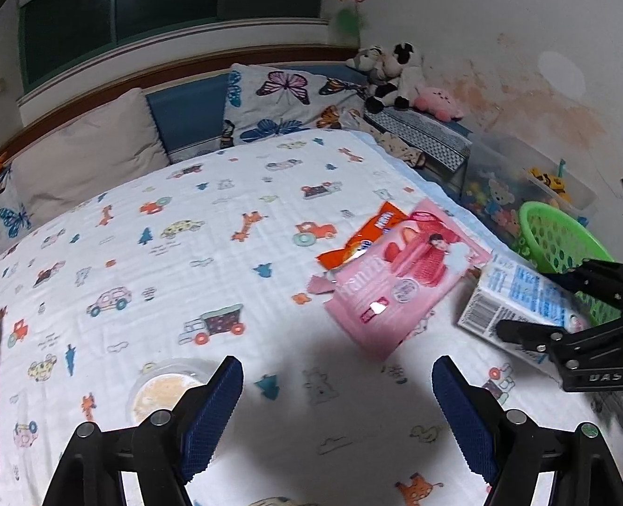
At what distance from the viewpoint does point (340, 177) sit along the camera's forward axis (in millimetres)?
376

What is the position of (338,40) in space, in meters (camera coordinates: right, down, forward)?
(0.138, -1.408, 1.517)

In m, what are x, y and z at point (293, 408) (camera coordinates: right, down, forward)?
(-0.013, 0.099, 0.165)

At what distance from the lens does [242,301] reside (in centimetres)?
22.8

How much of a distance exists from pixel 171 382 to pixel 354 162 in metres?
0.371

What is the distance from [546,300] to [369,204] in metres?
0.220

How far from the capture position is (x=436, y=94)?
3.245 feet

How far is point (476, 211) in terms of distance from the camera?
2.747 ft

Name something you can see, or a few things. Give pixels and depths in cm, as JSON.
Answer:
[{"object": "crinkly pink wrapper", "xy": [401, 279], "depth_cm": 19.3}]

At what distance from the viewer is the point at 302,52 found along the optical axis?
1.256m

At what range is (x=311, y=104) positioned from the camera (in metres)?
1.033

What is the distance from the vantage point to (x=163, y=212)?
1.056 feet

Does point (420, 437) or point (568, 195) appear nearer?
point (420, 437)

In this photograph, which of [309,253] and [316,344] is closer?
[316,344]

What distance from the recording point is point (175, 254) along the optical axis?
268 mm

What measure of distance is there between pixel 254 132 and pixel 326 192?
0.780 metres

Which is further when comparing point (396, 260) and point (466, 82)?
point (466, 82)

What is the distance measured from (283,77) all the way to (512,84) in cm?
87.0
